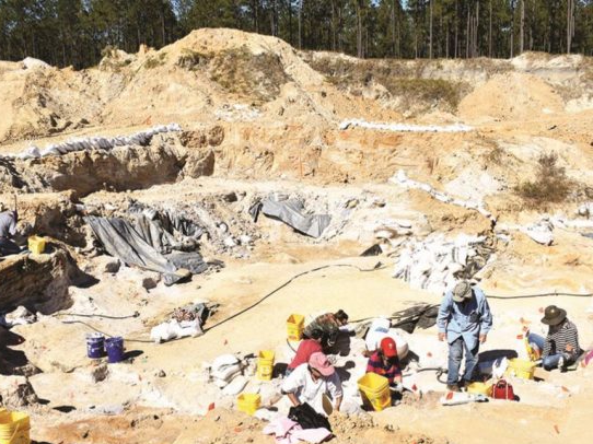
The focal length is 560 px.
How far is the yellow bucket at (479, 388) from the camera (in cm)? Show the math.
Endpoints: (467, 386), (491, 391)
Real size ≈ 31.3 cm
Apparent size = √((491 - 467)² + (391 - 386)²) = 25 px
Depth = focal length × real size / apparent size = 560 × 31.3 / 25 = 701.1 cm
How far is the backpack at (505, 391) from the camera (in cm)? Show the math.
Endpoints: (491, 396), (516, 396)
Real size ≈ 30.8 cm
Apparent size = 516 - 491 = 25 px
Depth = focal length × real size / apparent size = 560 × 30.8 / 25 = 689.9 cm
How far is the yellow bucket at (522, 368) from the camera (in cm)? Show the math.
Endpoints: (507, 366), (534, 371)
Real size ≈ 37.3 cm
Apparent size = √((534 - 507)² + (371 - 366)²) = 27 px
Depth = focal length × real size / apparent size = 560 × 37.3 / 27 = 773.6 cm
